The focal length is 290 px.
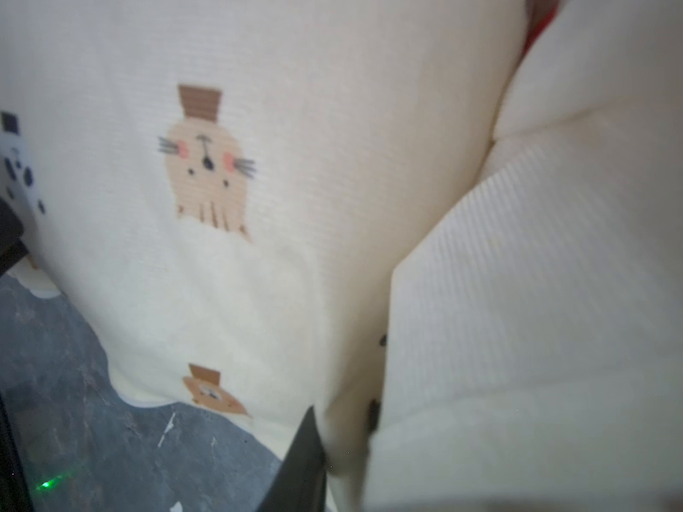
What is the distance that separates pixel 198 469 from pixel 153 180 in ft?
0.593

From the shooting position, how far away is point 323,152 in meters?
0.064

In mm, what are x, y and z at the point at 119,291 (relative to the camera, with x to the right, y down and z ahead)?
(-81, 12, 107)

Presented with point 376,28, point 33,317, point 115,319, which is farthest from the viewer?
point 33,317

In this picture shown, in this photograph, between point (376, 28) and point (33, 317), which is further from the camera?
point (33, 317)

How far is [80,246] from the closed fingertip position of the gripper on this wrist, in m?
0.115

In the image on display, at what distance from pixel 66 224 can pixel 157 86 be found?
72 mm

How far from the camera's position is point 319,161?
0.212 ft

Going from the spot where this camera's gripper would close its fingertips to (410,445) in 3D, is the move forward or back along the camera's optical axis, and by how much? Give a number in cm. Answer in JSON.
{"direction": "back", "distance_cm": 3.5}

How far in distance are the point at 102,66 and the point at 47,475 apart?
1.089 feet

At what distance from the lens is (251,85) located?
64 mm

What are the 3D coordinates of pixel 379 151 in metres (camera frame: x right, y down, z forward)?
(0.009, -0.022, 0.064)

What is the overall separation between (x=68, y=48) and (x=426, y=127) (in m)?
0.102

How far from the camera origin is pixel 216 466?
0.178 m

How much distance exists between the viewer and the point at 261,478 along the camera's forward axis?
165 millimetres

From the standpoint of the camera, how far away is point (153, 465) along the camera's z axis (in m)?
0.199

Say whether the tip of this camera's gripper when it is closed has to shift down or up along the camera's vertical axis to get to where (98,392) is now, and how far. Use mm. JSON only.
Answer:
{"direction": "down", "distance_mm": 51}

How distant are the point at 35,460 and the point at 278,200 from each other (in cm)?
36.0

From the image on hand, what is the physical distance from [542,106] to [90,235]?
0.143 meters

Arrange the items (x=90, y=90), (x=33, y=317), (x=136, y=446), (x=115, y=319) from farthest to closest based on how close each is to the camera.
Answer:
1. (x=33, y=317)
2. (x=136, y=446)
3. (x=115, y=319)
4. (x=90, y=90)

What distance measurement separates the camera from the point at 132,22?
2.82 inches

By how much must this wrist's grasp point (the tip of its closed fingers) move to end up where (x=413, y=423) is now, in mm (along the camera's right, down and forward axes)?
(13, -17, -33)

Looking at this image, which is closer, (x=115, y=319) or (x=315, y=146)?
(x=315, y=146)

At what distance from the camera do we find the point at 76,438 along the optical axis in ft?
0.779

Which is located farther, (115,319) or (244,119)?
(115,319)

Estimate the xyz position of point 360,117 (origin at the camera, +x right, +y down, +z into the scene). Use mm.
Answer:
(4, -28, 62)

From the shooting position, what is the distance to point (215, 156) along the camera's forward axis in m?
0.072
